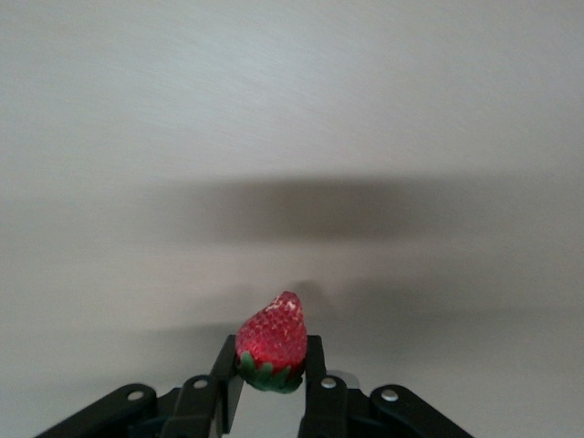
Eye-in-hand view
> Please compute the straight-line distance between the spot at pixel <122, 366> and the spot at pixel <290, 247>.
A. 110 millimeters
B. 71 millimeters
A
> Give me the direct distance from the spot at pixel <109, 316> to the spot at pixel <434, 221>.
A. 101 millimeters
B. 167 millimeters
B
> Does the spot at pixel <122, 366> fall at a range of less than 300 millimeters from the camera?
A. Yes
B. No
A
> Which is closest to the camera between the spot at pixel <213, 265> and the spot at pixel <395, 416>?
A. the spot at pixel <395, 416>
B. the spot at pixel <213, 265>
A
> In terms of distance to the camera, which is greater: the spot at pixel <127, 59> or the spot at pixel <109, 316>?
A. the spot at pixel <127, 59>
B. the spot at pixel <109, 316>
B
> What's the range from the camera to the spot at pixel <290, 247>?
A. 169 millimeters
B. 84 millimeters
A
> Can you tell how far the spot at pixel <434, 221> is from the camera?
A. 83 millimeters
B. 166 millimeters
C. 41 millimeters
B
